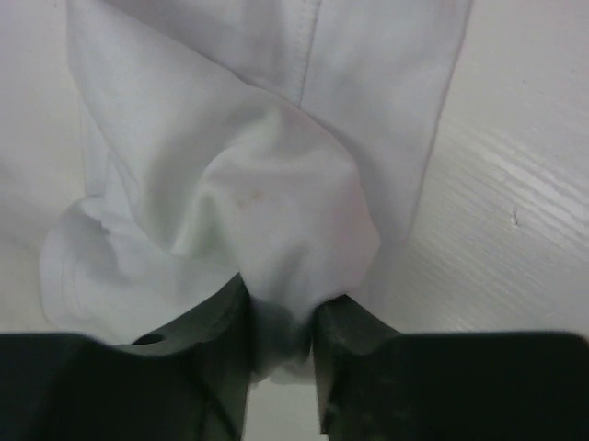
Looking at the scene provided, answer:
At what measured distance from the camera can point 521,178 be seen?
0.490 ft

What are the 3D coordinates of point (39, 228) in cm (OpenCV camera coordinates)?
(-17.9, 0.4, 25.0)

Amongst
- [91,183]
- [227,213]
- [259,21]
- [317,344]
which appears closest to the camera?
[317,344]

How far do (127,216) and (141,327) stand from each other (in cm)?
6.0

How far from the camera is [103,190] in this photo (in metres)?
0.215

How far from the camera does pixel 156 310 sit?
7.37 inches

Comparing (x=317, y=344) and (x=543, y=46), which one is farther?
(x=543, y=46)

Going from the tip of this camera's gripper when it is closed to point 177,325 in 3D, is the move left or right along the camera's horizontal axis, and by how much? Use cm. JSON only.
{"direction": "left", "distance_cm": 2.3}

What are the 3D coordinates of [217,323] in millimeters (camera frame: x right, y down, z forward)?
(-18, 24, 85)

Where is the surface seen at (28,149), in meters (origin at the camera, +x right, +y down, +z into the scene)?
(-0.179, -0.049, 0.240)

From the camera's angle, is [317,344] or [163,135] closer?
[317,344]

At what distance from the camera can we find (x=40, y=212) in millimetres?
247

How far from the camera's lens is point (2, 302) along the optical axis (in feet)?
0.917

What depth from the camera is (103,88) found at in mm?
161

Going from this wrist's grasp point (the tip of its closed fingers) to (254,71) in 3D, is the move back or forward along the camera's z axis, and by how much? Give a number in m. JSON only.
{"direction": "forward", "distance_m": 0.029}

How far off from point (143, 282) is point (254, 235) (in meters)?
0.099

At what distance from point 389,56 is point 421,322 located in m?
0.123

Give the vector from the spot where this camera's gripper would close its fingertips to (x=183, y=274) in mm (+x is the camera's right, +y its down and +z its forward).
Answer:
(-52, 7, 34)

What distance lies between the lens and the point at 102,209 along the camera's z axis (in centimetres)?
20.8

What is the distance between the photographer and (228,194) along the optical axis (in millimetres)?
130

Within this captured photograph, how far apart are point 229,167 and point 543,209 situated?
0.129m

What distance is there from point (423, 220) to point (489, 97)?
0.187 ft

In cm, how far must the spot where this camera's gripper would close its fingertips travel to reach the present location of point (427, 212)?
7.0

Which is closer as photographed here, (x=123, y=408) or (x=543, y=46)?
(x=123, y=408)

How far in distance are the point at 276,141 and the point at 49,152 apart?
0.594 feet

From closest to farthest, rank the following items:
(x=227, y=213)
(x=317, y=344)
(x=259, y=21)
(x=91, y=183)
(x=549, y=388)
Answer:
(x=549, y=388) < (x=317, y=344) < (x=227, y=213) < (x=259, y=21) < (x=91, y=183)

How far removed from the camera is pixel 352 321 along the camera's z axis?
0.087 metres
